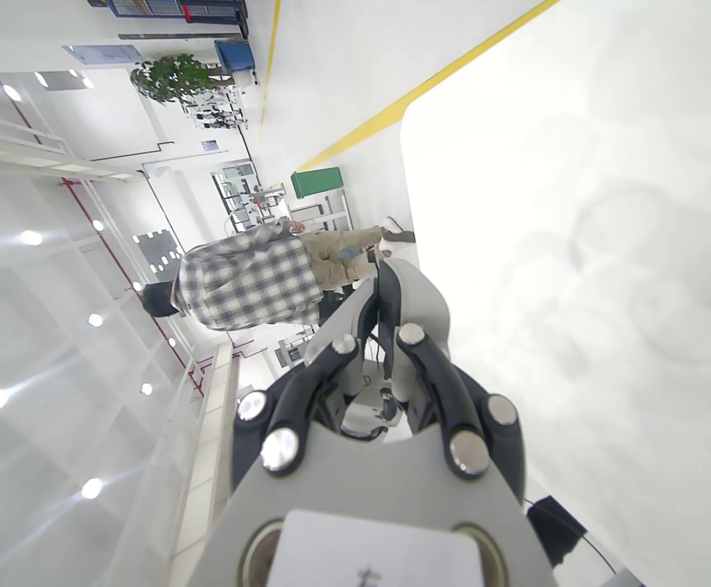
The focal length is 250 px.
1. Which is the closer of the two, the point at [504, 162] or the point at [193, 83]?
the point at [504, 162]
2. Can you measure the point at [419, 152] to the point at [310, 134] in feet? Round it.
around 10 ft
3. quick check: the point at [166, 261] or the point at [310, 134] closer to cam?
the point at [310, 134]
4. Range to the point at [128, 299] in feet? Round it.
around 17 ft
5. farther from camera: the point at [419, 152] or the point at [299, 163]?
the point at [299, 163]
